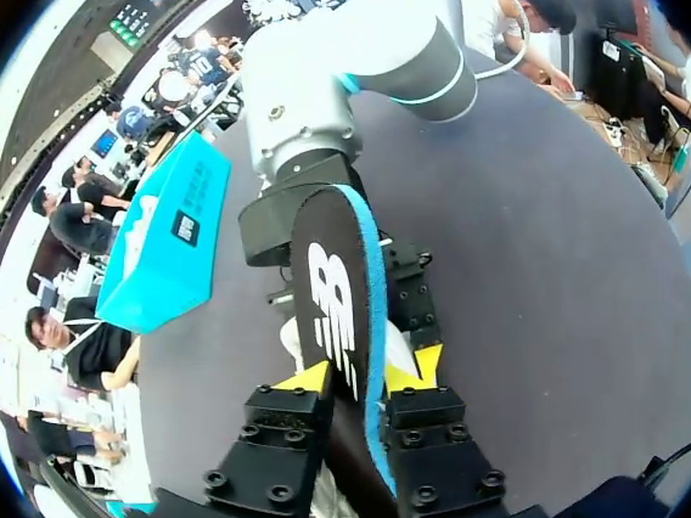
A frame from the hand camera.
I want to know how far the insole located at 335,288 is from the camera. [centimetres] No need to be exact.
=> 9 centimetres.
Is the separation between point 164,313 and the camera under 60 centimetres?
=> Yes.
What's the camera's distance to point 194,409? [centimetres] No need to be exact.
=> 29 centimetres.
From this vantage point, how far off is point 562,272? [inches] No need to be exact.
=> 7 inches.
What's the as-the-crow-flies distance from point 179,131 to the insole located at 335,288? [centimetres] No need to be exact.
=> 214 centimetres.
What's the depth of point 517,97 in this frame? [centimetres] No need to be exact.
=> 28 centimetres.
